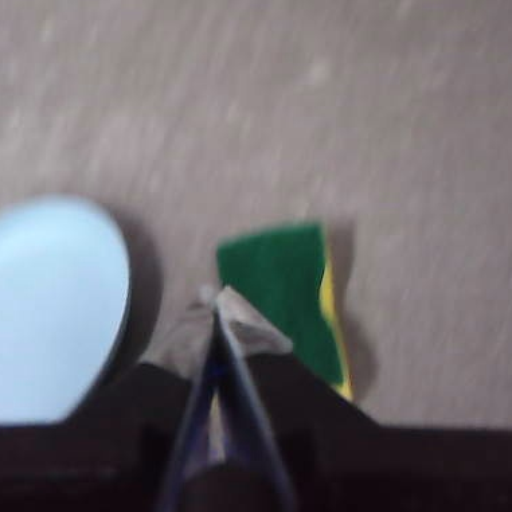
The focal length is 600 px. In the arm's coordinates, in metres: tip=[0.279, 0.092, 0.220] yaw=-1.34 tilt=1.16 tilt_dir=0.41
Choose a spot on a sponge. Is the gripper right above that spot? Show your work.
Sponge: pixel (277, 266)
Spot straight below the gripper: below the picture
Error right in the picture ≈ -0.029 m
Error up in the picture ≈ 0.132 m
Picture right, in the arm's axes = (cos(yaw), sin(yaw)) = (cos(-1.34), sin(-1.34)) = (0.229, -0.973)
Picture up, in the arm's axes = (-sin(yaw), cos(yaw)) = (0.973, 0.229)
Move = error right × picture right + error up × picture up = -0.029 × (0.229, -0.973) + 0.132 × (0.973, 0.229) = (0.122, 0.058) m
Target = tip + move = (0.279, 0.092) + (0.122, 0.058) = (0.401, 0.150) m
Length of the move = √(0.122² + 0.058²) = 0.135 m
Lined up (within 0.02 m)? 0.135 ≥ 0.02, so no
